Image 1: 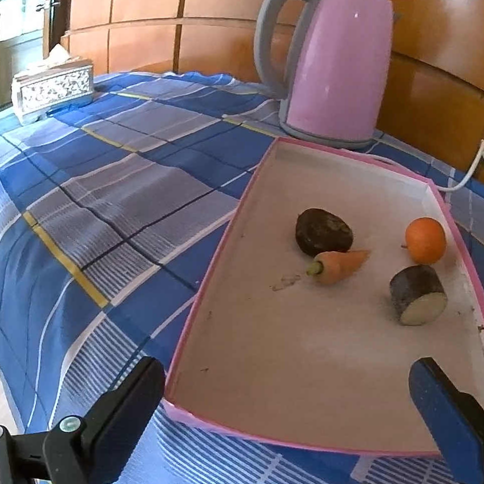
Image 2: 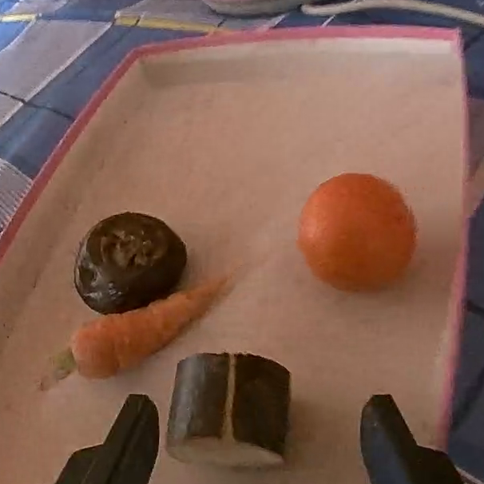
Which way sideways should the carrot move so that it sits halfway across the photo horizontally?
right
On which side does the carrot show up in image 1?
right
